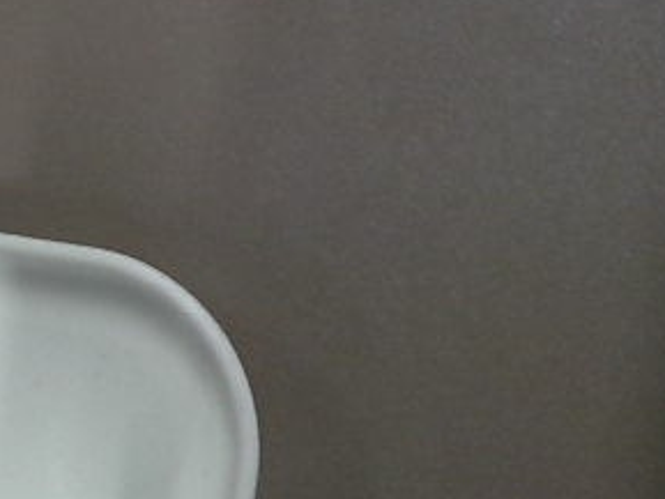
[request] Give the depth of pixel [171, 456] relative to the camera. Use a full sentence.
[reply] From where the picture was taken, pixel [171, 456] is about 20.2 cm away.
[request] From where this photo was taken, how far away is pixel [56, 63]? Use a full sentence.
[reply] In camera coordinates, pixel [56, 63] has a depth of 20.5 cm.
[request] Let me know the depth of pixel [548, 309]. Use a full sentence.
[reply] The image puts pixel [548, 309] at a depth of 19.6 cm.
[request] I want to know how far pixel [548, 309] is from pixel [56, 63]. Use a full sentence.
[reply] The straight-line distance between pixel [548, 309] and pixel [56, 63] is 10.5 cm.
